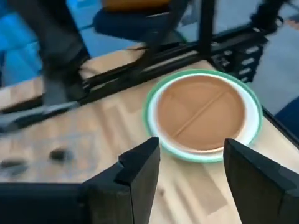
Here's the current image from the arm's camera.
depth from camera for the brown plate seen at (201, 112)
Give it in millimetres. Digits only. 429
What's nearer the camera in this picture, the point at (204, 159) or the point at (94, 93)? point at (204, 159)
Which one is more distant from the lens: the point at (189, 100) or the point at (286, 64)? point at (286, 64)
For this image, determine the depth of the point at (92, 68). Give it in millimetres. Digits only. 625
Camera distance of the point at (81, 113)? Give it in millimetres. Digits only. 518
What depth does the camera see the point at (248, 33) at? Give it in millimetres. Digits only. 617
